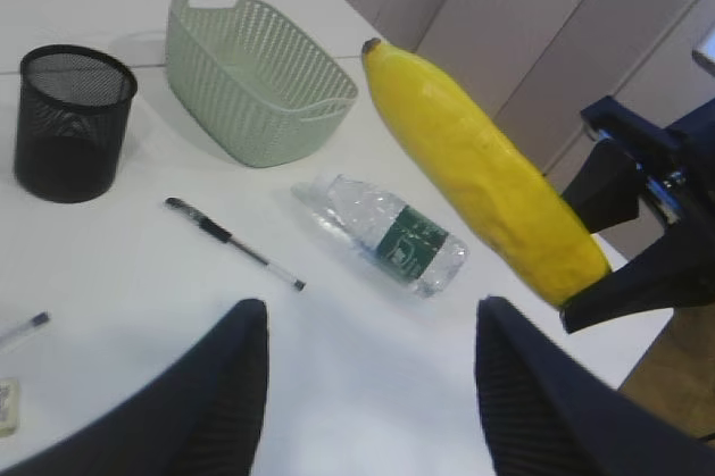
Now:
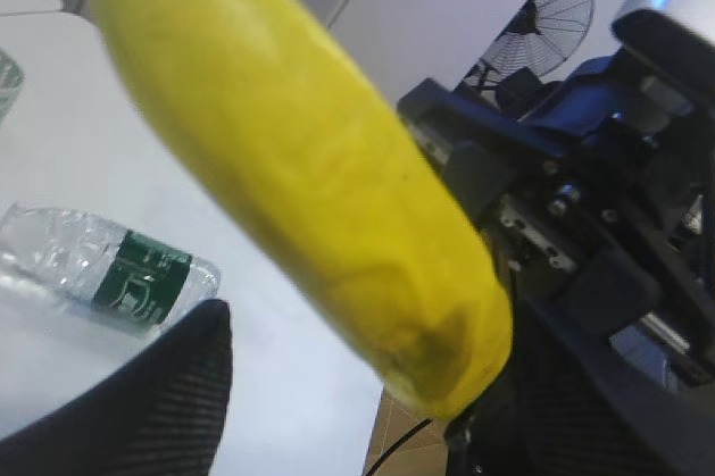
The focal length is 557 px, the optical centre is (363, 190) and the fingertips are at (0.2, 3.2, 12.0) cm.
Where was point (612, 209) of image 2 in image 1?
[712, 190]
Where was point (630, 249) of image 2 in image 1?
out of view
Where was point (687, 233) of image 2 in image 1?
out of view
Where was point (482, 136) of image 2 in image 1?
[631, 133]
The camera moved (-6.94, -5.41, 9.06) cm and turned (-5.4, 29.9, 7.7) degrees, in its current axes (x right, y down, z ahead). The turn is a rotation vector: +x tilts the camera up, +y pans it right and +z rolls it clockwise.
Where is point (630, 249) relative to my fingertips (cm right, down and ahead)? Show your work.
Match in image 1: out of view, so can't triangulate
Depth ~ 20.0 cm
Right of the camera = (x - centre x) * depth / focal length = (630 - 363) * 20.0 / 557 = 9.6 cm
Down from the camera = (y - centre y) * depth / focal length = (249 - 190) * 20.0 / 557 = 2.1 cm
Offset = (right, down, depth) - fingertips = (9.6, 2.1, 20.0) - (0.2, 3.2, 12.0) = (9.4, -1.1, 8.0) cm
Between the fingers? no
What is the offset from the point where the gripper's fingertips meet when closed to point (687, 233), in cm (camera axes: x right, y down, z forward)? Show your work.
Match in image 1: out of view, so can't triangulate
Depth ~ 22.0 cm
Right of the camera ~ 12.6 cm
Down from the camera ~ 1.7 cm
Offset = (right, down, depth) - fingertips = (12.6, 1.7, 22.0) - (0.2, 3.2, 12.0) = (12.4, -1.5, 10.0) cm
Between the fingers? no
